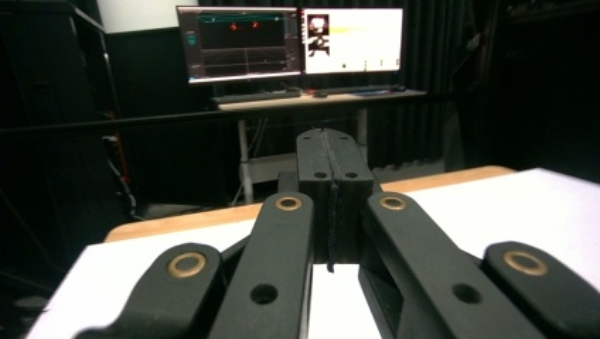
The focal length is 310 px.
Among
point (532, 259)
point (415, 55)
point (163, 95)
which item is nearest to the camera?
point (532, 259)

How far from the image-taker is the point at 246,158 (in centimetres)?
175.6

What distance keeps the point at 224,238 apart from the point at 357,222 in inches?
14.41

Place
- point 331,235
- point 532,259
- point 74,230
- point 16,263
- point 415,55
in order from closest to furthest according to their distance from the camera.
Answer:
1. point 532,259
2. point 331,235
3. point 16,263
4. point 74,230
5. point 415,55

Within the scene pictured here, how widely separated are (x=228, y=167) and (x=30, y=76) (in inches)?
42.74

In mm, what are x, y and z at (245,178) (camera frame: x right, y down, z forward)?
(-323, 52, 1820)

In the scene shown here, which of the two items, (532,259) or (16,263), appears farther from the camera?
(16,263)

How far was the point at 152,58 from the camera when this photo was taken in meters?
1.819

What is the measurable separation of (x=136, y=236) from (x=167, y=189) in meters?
1.705

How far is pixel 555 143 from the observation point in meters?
1.298

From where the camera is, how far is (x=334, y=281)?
324 mm

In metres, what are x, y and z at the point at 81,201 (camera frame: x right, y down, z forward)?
(-0.937, 0.135, 1.306)

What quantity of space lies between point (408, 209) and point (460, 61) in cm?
311.2

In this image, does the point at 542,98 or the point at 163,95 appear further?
the point at 163,95

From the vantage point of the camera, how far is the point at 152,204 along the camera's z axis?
2112 mm

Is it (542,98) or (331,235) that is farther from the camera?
(542,98)

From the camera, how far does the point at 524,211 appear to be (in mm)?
457

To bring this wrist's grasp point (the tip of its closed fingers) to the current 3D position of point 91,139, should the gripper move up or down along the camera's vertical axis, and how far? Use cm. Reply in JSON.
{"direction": "up", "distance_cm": 13.3}

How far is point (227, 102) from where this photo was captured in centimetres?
149.8

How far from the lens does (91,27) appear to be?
1532mm

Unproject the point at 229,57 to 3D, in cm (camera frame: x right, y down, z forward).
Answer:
(-37.7, -60.6, 164.5)

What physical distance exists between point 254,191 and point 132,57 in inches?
44.32

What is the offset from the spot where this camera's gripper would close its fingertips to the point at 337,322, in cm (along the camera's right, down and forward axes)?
(2.3, 13.4, 15.9)

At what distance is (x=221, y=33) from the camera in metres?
1.598

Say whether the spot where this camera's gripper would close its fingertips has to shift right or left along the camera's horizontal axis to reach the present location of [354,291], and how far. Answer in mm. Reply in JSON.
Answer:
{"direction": "right", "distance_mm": 45}

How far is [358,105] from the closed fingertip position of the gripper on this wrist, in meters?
1.253

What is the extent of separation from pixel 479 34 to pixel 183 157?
71.22 inches
